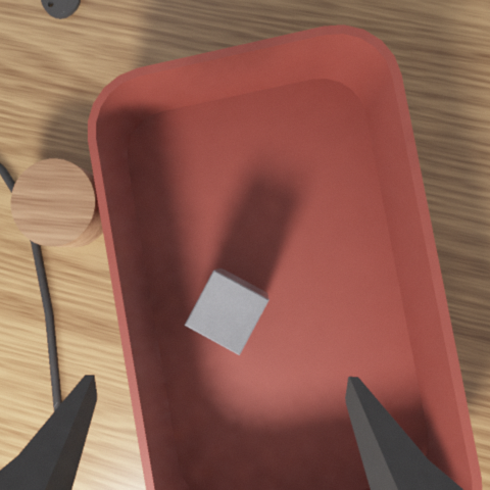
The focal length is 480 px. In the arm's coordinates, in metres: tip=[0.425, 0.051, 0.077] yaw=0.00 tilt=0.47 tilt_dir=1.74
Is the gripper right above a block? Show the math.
Block: at (228, 310)
Where the gripper would land: (233, 344)
Error right in the image ≈ -0.003 m
Error up in the image ≈ 0.017 m
Image right, in the arm's axes = (cos(yaw), sin(yaw)) = (cos(0.00), sin(0.00)) = (1.000, 0.000)
Image up, in the arm's axes = (-sin(yaw), cos(yaw)) = (0.000, 1.000)
Move = error right × image right + error up × image up = -0.003 × (1.000, 0.000) + 0.017 × (0.000, 1.000) = (-0.003, 0.017) m
Goal = tip + move = (0.425, 0.051) + (-0.003, 0.017) = (0.422, 0.068) m
Length of the move = √((-0.003)² + 0.017²) = 0.017 m
Lined up (within 0.02 m)? 0.017 < 0.02, so yes
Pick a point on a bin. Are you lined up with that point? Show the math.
Bin: at (295, 224)
Where the gripper would land: (233, 344)
Error right in the image ≈ 0.036 m
Error up in the image ≈ 0.065 m
Image right, in the arm's axes = (cos(yaw), sin(yaw)) = (cos(0.00), sin(0.00)) = (1.000, 0.000)
Image up, in the arm's axes = (-sin(yaw), cos(yaw)) = (0.000, 1.000)
Move = error right × image right + error up × image up = 0.036 × (1.000, 0.000) + 0.065 × (0.000, 1.000) = (0.036, 0.065) m
Goal = tip + move = (0.425, 0.051) + (0.036, 0.065) = (0.461, 0.116) m
Length of the move = √(0.036² + 0.065²) = 0.074 m
Lined up (within 0.02 m)? 0.074 ≥ 0.02, so no
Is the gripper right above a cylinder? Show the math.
Cylinder: at (56, 204)
Where the gripper would land: (233, 344)
Error right in the image ≈ -0.106 m
Error up in the image ≈ 0.076 m
Image right, in the arm's axes = (cos(yaw), sin(yaw)) = (cos(0.00), sin(0.00)) = (1.000, 0.000)
Image up, in the arm's axes = (-sin(yaw), cos(yaw)) = (0.000, 1.000)
Move = error right × image right + error up × image up = -0.106 × (1.000, 0.000) + 0.076 × (0.000, 1.000) = (-0.106, 0.076) m
Goal = tip + move = (0.425, 0.051) + (-0.106, 0.076) = (0.319, 0.127) m
Length of the move = √((-0.106)² + 0.076²) = 0.130 m
Lined up (within 0.02 m)? 0.130 ≥ 0.02, so no
